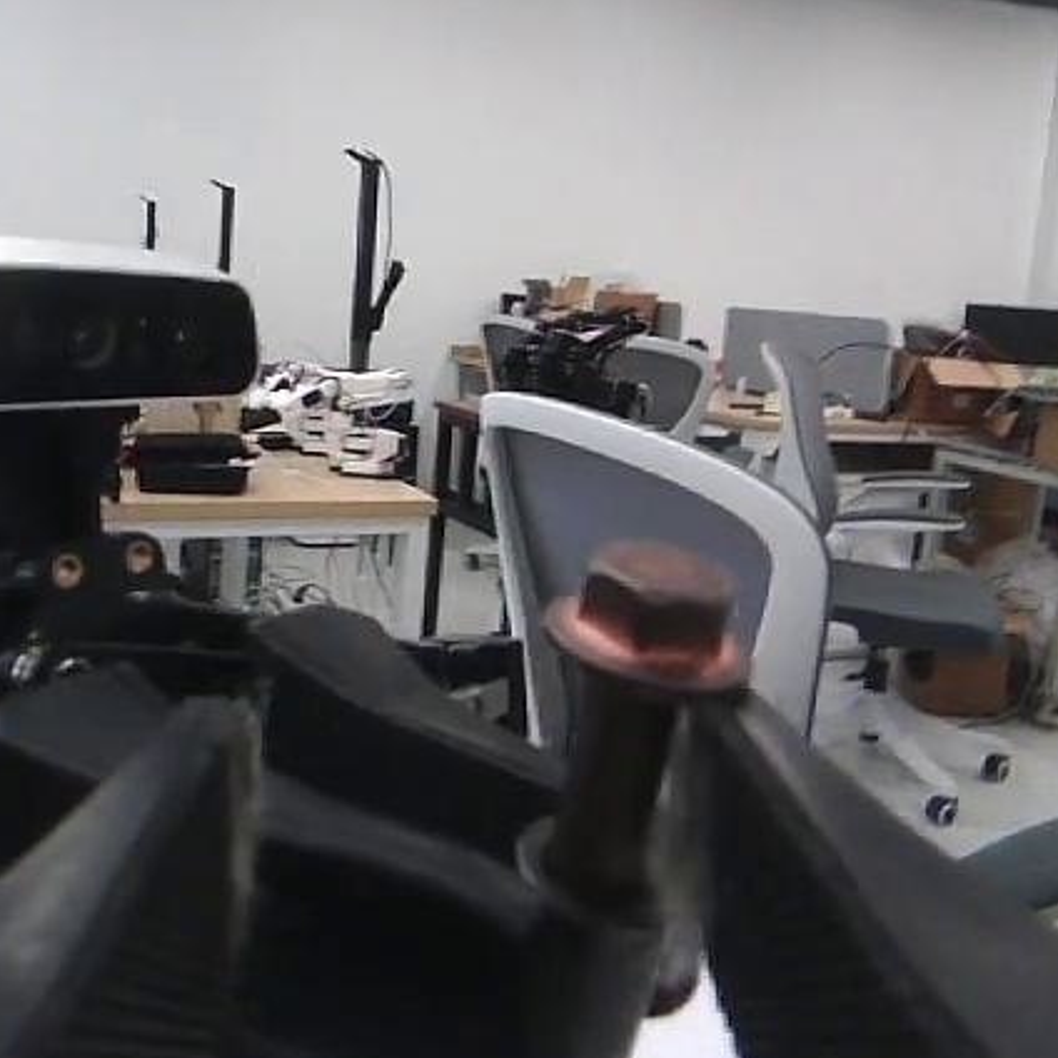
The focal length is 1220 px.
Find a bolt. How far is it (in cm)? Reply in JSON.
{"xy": [645, 627], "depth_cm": 11.3}
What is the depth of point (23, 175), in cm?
445.5
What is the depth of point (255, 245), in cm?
483.3
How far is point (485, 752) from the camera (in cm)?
16.0
